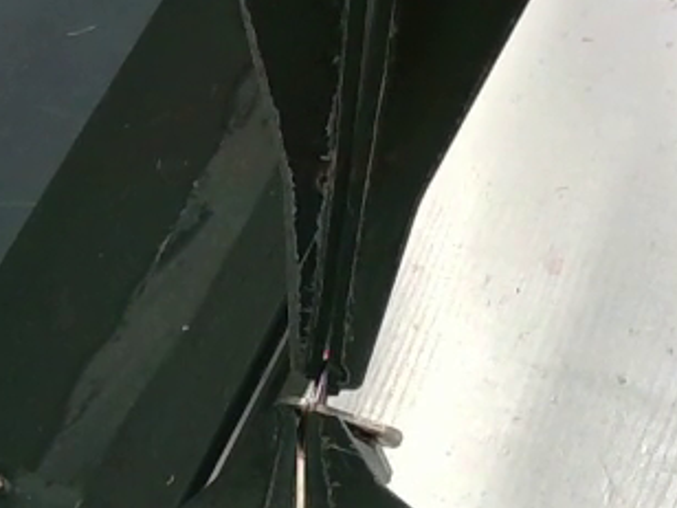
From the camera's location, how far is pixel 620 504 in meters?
0.297

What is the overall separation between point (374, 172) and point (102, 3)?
37.2cm

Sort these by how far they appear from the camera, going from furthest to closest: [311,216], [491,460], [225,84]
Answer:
1. [225,84]
2. [491,460]
3. [311,216]

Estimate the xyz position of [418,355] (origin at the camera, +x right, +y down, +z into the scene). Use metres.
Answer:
(0.031, 0.039, 0.335)

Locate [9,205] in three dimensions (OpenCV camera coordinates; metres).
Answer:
(-0.154, -0.022, 0.404)

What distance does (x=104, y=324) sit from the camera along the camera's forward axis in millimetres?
366

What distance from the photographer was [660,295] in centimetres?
32.7

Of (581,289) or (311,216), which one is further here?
(581,289)

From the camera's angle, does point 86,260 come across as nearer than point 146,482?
No

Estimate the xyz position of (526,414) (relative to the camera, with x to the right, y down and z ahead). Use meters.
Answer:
(0.069, 0.059, 0.317)

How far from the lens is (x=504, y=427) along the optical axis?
316mm

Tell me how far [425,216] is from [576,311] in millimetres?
73

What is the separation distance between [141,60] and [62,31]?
0.052m

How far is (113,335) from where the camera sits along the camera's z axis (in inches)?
14.30

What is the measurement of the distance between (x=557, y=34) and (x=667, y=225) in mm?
102

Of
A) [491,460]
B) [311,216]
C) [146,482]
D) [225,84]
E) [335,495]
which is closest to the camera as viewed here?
[335,495]

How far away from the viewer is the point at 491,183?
361 millimetres

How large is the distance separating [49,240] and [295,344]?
281 millimetres

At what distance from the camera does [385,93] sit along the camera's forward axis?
0.109 metres

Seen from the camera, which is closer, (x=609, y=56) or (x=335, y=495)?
(x=335, y=495)

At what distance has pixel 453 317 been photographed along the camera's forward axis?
339mm

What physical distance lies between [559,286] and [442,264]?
0.151 feet

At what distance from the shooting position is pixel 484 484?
309mm
